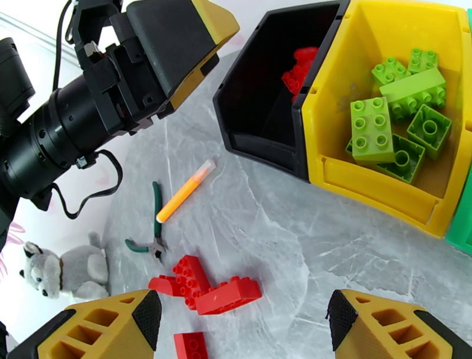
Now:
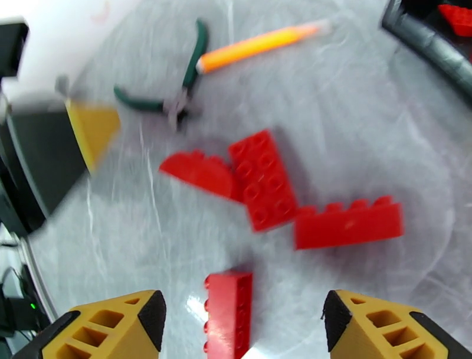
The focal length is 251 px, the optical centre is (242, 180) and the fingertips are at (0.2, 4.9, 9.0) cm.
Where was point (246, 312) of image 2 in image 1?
[202, 353]
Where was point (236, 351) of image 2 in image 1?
out of view
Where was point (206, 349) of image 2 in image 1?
out of view
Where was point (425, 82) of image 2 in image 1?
[272, 174]
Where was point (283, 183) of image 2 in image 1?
[194, 281]
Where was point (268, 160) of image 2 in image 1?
[186, 271]
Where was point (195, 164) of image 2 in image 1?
[159, 282]
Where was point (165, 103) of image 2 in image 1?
[149, 247]
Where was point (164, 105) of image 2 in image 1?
[149, 249]
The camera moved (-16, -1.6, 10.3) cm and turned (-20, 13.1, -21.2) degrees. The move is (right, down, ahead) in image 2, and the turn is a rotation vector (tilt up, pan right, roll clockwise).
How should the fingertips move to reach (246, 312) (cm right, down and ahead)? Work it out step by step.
Match in image 1: (202, 353)
Lens distortion: too large to triangulate
Depth by eye ≈ 15.4 cm
Right of the camera ≈ 0.2 cm
Down from the camera ≈ 9.0 cm
Offset = (right, down, depth) - fingertips = (0.2, 9.0, 15.4) - (0.2, 4.9, 9.0) = (0.0, 4.1, 6.4) cm
Would the fingertips close on that exact spot? no
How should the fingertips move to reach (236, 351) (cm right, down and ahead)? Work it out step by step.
Match in image 1: out of view, so can't triangulate
Depth by eye ≈ 13.1 cm
Right of the camera ≈ -0.4 cm
Down from the camera ≈ 10.9 cm
Offset = (right, down, depth) - fingertips = (-0.4, 10.9, 13.1) - (0.2, 4.9, 9.0) = (-0.6, 6.0, 4.1) cm
Would the fingertips close on that exact spot? no
